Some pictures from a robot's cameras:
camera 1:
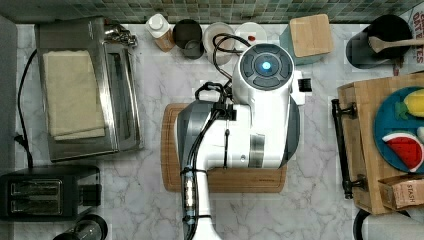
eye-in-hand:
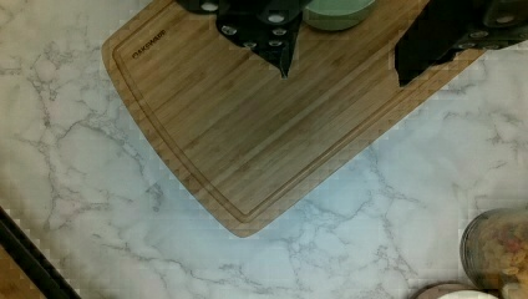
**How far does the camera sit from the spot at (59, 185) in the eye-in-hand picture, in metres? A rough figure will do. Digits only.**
0.47

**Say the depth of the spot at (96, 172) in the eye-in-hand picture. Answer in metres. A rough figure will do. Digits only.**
0.47

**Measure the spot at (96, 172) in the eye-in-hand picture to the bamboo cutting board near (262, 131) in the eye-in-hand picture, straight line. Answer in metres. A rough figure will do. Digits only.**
0.21

